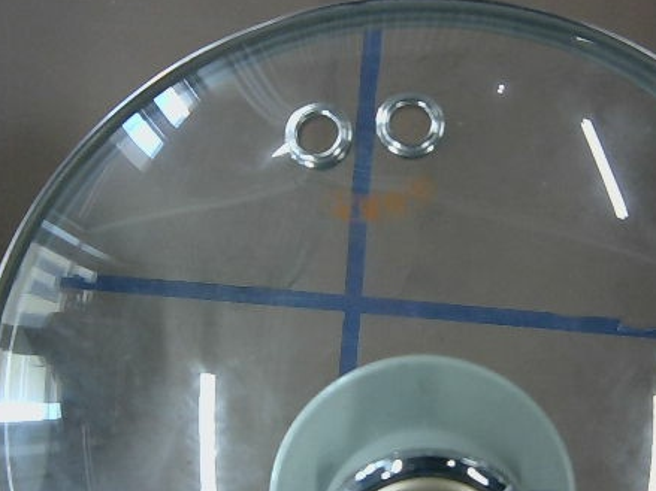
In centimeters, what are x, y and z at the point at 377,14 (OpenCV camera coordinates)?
(1.3, -6.0, 18.1)

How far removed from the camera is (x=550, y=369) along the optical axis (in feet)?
1.278

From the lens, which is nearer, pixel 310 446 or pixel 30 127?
pixel 310 446

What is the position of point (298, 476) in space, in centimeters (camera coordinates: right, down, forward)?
(-0.7, 5.1, 14.9)

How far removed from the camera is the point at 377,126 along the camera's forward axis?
0.710ft

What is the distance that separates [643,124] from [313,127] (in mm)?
97

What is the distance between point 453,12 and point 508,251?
195 millimetres

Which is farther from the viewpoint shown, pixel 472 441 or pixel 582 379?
pixel 582 379

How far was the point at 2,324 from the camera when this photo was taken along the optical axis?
0.186m

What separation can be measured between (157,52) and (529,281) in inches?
9.48

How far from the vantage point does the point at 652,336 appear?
37.1 cm

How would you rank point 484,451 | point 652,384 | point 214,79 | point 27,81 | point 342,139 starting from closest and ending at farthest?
point 484,451, point 214,79, point 342,139, point 652,384, point 27,81

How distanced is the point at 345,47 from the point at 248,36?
26mm

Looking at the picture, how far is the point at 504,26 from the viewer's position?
7.02 inches

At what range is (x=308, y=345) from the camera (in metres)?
0.345

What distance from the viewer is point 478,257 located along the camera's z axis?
1.184ft

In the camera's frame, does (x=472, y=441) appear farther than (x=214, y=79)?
No

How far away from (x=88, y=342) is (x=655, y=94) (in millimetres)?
175

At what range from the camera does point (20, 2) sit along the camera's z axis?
394mm

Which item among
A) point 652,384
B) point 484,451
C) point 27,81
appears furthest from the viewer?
point 27,81

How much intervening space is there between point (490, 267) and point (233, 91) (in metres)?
0.218

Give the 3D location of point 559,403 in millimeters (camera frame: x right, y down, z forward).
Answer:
(133, 91, 385)

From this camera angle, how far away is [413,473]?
13.3 centimetres
